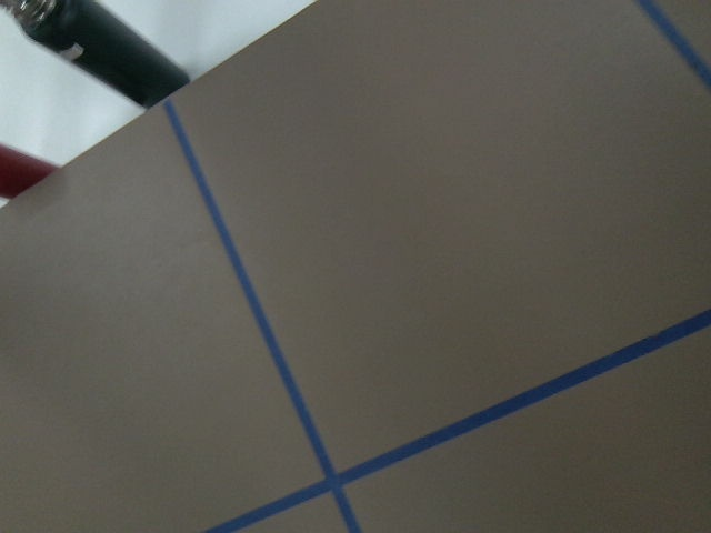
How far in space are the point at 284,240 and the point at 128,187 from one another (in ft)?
0.587

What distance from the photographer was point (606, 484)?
1.187ft

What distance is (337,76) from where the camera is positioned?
455 millimetres

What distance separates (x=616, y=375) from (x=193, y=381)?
0.342 meters

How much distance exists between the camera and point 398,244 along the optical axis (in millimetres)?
426

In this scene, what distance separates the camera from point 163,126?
1.641 ft

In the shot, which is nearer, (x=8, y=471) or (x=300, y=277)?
(x=300, y=277)

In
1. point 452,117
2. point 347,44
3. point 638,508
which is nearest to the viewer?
point 638,508

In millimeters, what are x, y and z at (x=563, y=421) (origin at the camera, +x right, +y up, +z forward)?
(150, -110, 374)

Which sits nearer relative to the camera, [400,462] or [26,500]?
[400,462]

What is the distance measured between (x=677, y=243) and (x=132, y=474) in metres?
0.476

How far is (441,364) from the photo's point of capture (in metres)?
0.404

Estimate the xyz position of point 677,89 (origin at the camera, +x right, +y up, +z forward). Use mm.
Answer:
(235, 132, 376)

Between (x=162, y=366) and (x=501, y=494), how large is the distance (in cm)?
30.6

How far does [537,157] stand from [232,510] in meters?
0.374

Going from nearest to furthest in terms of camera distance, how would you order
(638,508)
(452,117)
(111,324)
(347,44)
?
(638,508)
(452,117)
(347,44)
(111,324)

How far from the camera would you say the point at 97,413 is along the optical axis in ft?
1.554

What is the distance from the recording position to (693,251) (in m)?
0.363

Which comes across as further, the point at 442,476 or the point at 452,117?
the point at 452,117

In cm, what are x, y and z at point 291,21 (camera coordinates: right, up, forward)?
(-5.8, 22.5, 46.8)

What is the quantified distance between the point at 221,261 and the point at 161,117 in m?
0.159

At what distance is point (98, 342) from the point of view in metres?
0.490

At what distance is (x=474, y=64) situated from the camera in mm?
423
